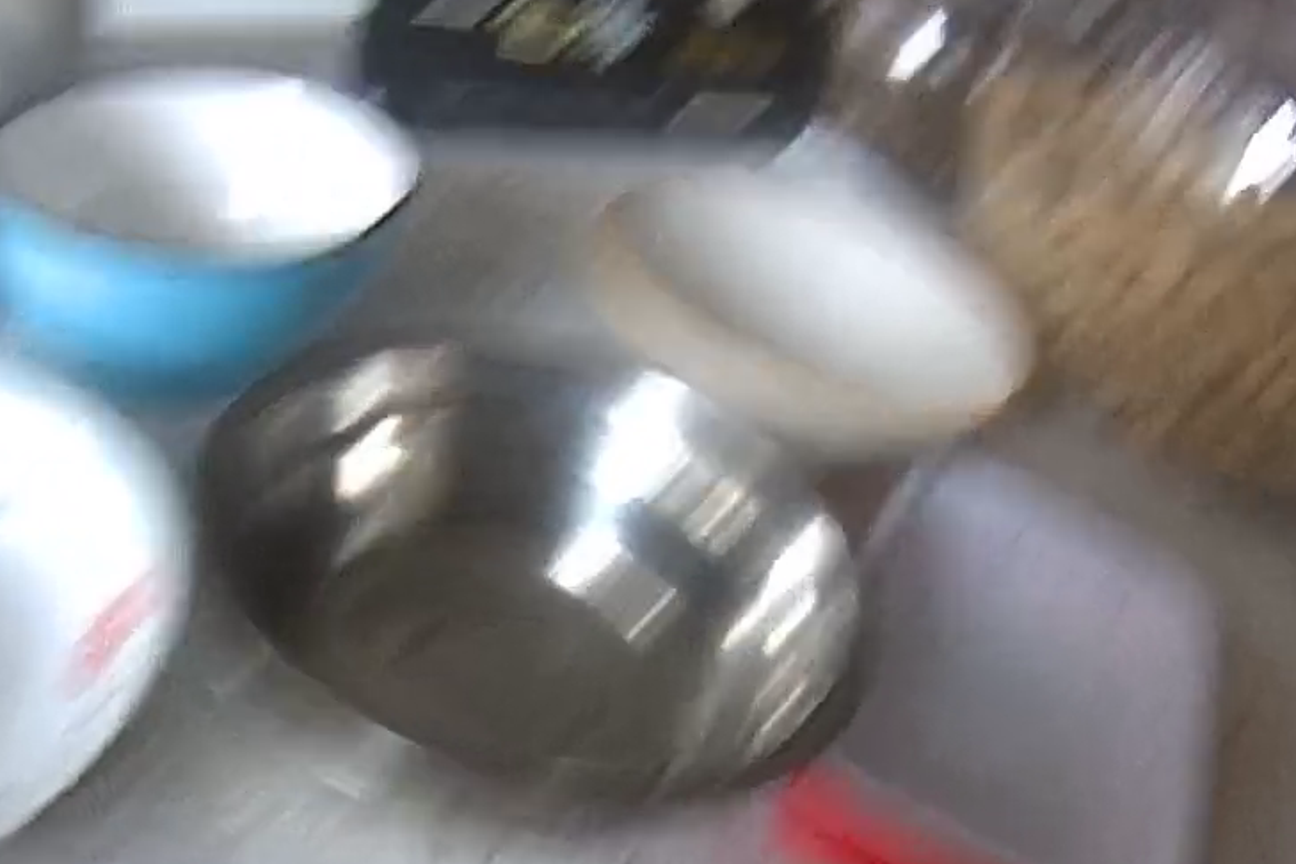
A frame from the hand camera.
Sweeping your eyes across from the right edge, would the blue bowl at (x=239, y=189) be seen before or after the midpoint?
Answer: after
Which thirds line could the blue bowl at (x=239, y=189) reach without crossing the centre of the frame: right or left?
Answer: left
